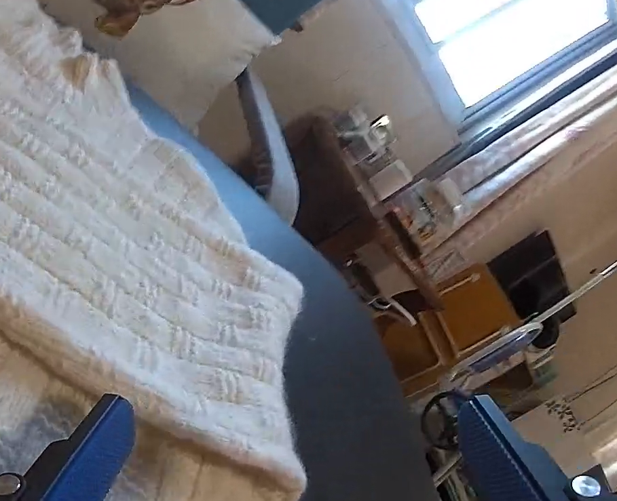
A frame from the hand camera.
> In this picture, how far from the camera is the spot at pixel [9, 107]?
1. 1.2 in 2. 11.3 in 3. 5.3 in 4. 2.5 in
3
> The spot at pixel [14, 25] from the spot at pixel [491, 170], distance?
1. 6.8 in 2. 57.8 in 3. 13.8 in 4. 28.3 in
2
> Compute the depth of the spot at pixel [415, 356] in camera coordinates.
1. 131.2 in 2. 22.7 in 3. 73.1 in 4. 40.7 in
3
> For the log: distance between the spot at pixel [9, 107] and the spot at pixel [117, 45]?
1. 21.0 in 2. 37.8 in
1
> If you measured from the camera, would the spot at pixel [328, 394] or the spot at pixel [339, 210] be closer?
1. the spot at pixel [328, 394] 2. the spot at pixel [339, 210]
1
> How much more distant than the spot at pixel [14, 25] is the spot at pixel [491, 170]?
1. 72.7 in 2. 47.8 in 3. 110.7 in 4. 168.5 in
2
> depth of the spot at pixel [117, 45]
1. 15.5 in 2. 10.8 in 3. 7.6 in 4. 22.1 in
4
